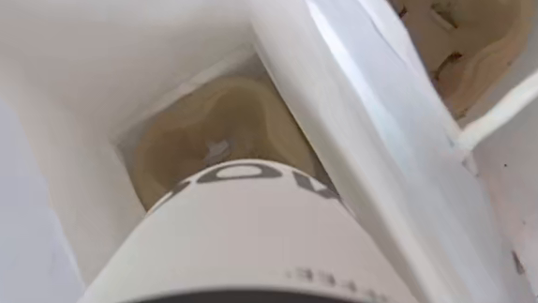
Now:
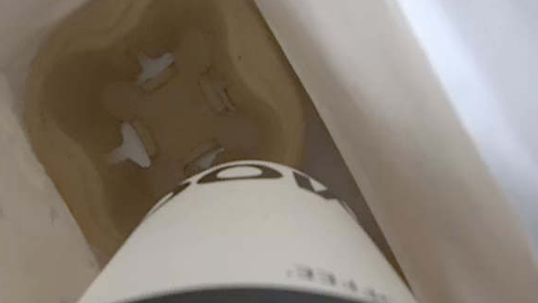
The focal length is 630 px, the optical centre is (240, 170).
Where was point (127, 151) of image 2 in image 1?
hidden
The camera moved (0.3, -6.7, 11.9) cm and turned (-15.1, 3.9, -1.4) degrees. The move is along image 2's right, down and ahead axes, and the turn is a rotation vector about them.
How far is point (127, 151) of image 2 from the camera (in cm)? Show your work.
Same point in image 1: hidden, so can't triangulate
Estimated depth ≈ 26.5 cm
